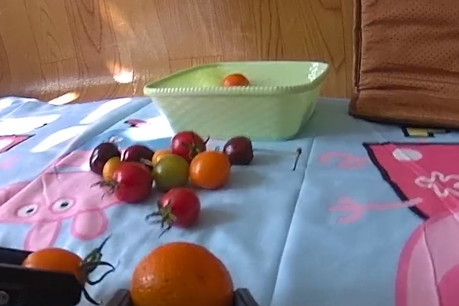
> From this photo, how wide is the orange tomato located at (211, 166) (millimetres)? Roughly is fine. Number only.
29
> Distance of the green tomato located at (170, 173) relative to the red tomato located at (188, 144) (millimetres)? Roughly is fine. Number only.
42
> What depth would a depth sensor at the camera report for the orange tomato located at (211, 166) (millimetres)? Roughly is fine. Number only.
281
